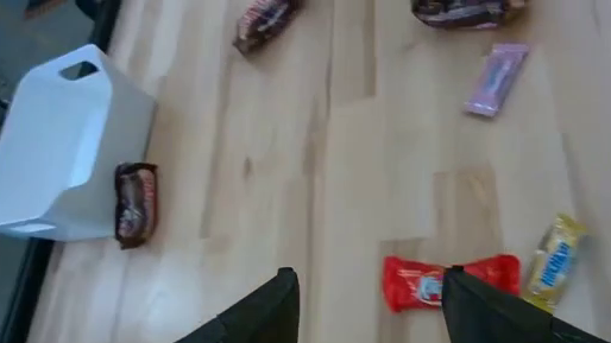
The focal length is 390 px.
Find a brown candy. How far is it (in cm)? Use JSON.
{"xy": [136, 203], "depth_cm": 37.9}
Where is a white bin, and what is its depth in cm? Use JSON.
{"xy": [44, 154], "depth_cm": 45.1}
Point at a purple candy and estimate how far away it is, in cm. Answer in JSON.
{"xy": [495, 81], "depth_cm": 28.0}
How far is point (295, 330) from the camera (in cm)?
9.7
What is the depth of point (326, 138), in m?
0.335
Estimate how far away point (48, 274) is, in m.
0.439
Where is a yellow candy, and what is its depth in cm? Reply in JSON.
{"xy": [554, 258], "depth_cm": 22.4}
